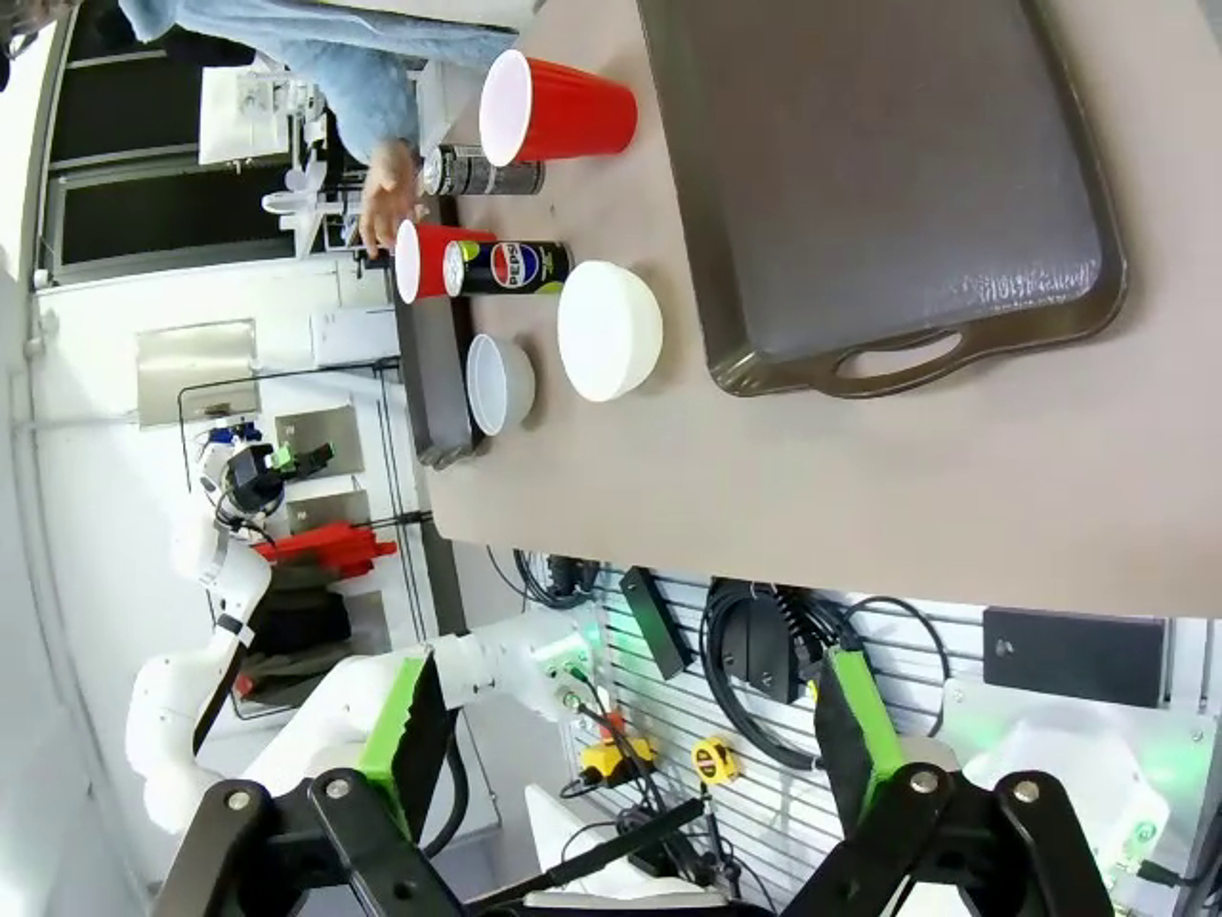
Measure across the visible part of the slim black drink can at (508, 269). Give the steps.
Actual size ≈ 4.8 cm
Edge pixels: (508, 243), (508, 295)
Size in the image = 295 − 243 = 52 px
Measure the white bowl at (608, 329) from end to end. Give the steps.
Actual size ≈ 10.9 cm
Edge pixels: (611, 264), (611, 400)
Size in the image = 400 − 264 = 136 px
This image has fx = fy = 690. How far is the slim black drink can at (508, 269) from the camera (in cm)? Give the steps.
Distance from the camera = focal length × actual size ÷ size in the image = 690 × 4.8 ÷ 52 = 63.7 cm
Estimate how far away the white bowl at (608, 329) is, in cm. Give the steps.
Distance from the camera = focal length × actual size ÷ size in the image = 690 × 10.9 ÷ 136 = 55.3 cm
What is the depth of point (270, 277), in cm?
340.2
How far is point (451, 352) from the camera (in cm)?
94.3
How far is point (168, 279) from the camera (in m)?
3.076
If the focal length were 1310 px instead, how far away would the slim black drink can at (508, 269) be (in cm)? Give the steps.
Distance from the camera = focal length × actual size ÷ size in the image = 1310 × 4.8 ÷ 52 = 120.9 cm
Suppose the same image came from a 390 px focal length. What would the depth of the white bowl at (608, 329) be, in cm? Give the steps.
Distance from the camera = focal length × actual size ÷ size in the image = 390 × 10.9 ÷ 136 = 31.3 cm
